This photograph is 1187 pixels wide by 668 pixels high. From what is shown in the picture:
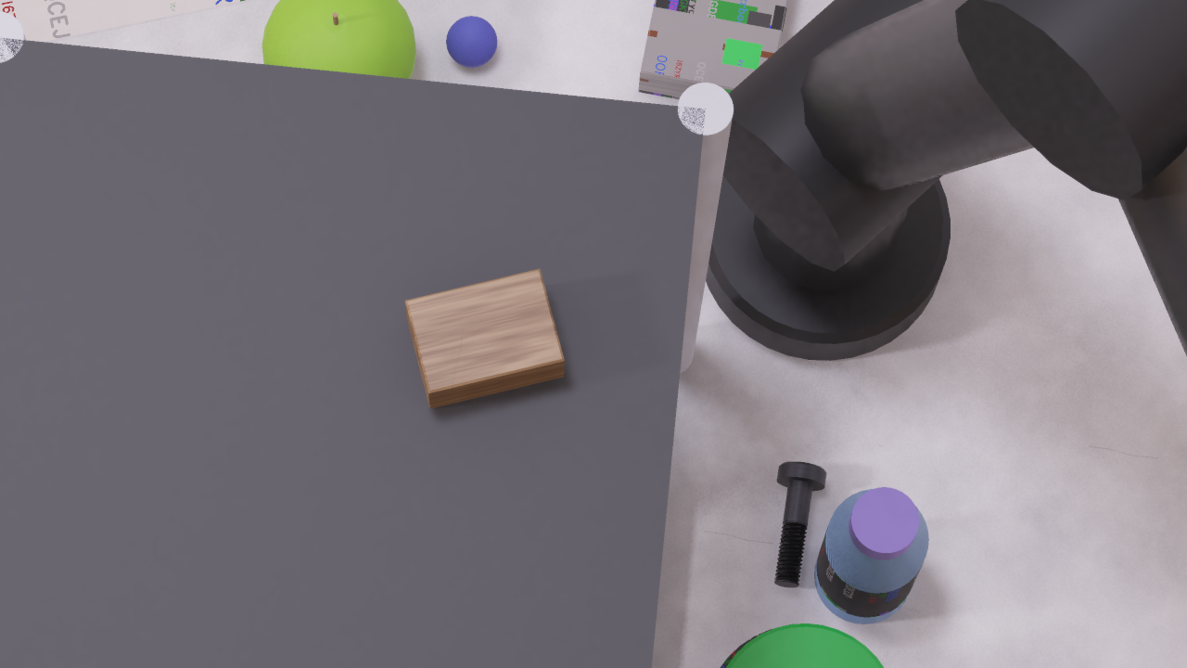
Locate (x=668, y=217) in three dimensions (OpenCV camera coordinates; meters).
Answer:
(0.029, -0.045, 1.422)

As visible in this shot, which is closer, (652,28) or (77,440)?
(77,440)

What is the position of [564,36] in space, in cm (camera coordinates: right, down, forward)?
(-1.4, -14.6, 179.7)

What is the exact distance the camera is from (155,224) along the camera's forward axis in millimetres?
1416

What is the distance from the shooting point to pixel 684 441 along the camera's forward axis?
1738 mm

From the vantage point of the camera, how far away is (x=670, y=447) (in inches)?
54.89

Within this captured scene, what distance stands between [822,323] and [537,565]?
14.77 inches

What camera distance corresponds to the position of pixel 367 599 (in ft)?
4.51

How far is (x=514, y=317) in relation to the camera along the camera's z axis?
138.5 cm

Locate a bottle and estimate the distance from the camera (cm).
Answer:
(871, 555), 162.2 cm

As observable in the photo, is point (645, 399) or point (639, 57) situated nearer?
point (645, 399)

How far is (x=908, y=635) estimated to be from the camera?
67.42 inches

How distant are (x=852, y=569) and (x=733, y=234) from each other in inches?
7.29

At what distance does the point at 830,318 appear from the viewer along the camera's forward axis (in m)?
1.72

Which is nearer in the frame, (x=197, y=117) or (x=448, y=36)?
(x=197, y=117)

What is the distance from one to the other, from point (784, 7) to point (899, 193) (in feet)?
0.74

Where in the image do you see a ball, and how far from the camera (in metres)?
(471,41), 1.770 metres

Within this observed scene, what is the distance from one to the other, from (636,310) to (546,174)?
0.213 feet

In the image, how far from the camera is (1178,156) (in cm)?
126.4
